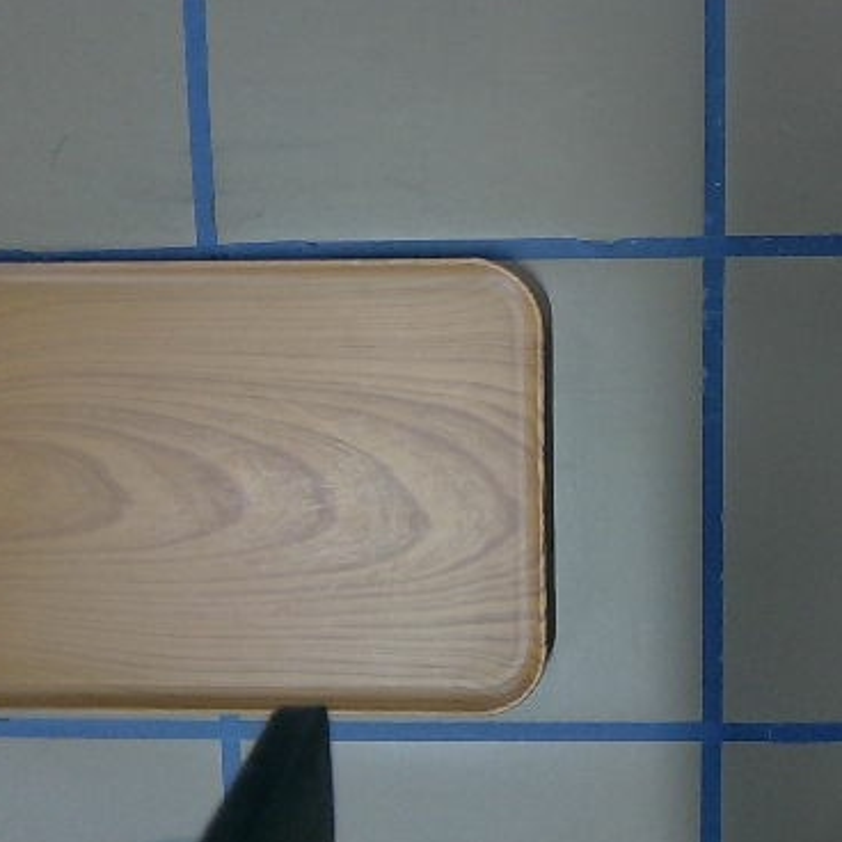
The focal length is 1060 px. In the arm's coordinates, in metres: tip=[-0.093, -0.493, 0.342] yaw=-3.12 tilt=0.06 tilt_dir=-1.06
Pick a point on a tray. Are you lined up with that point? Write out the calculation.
Tray: pixel (220, 483)
Spot straight below the gripper: (617, 423)
Error right in the picture ≈ -0.197 m
Error up in the picture ≈ -0.026 m
Picture right, in the arm's axes = (cos(yaw), sin(yaw)) = (cos(-3.12), sin(-3.12)) = (-1.000, -0.022)
Picture up, in the arm's axes = (-sin(yaw), cos(yaw)) = (0.022, -1.000)
Move = error right * picture right + error up * picture up = -0.197 * (-1.000, -0.022) + (-0.026) * (0.022, -1.000) = (0.196, 0.030) m
Goal = tip + move = (-0.093, -0.493) + (0.196, 0.030) = (0.103, -0.463) m
Length of the move = sqrt(0.196^2 + 0.030^2) = 0.198 m
Lined up (within 0.02 m)? 0.198 >= 0.02, so no
